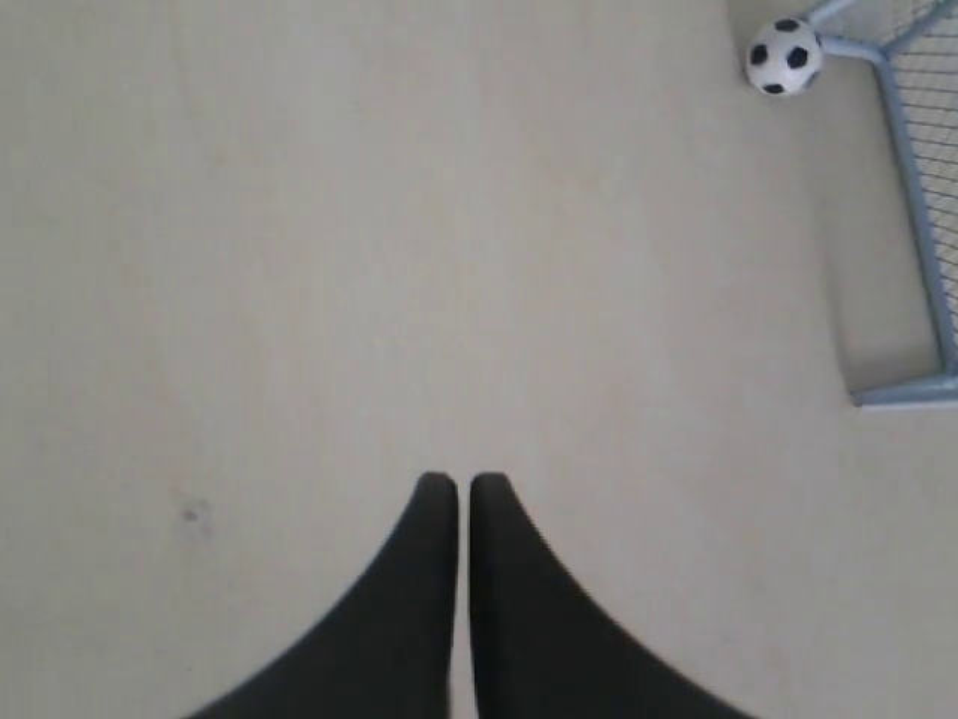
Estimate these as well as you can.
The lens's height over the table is 0.26 m.
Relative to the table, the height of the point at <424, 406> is 0.00 m.
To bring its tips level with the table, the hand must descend 0.15 m.
